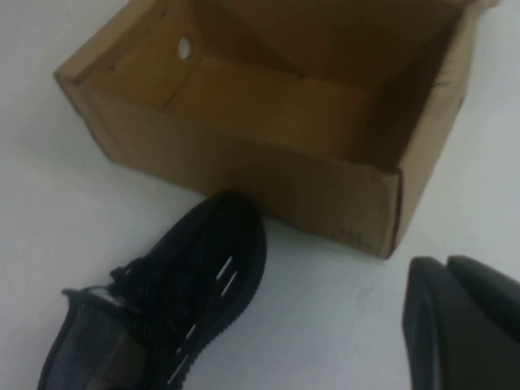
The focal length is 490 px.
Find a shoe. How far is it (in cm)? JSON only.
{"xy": [134, 333], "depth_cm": 34.3}
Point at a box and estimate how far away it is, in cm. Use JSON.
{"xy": [317, 107], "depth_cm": 55.3}
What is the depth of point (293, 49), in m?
0.57
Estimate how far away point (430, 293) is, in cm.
9.8
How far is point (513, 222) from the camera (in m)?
0.43
